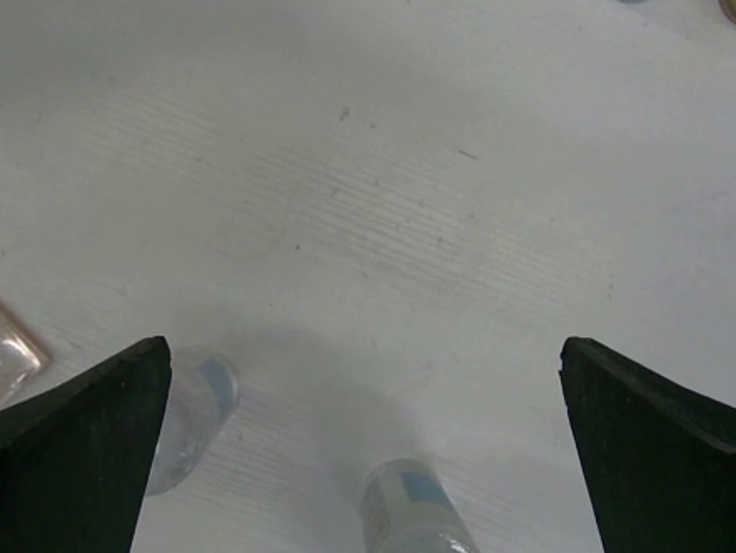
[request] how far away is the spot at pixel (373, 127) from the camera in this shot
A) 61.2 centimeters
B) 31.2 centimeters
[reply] B) 31.2 centimeters
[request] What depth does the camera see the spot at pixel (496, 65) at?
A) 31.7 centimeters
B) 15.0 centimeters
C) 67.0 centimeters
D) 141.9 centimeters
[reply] A) 31.7 centimeters
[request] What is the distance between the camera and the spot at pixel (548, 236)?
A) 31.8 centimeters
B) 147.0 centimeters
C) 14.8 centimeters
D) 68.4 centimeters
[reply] A) 31.8 centimeters
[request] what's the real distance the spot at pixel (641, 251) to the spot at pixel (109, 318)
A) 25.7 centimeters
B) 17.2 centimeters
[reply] A) 25.7 centimeters
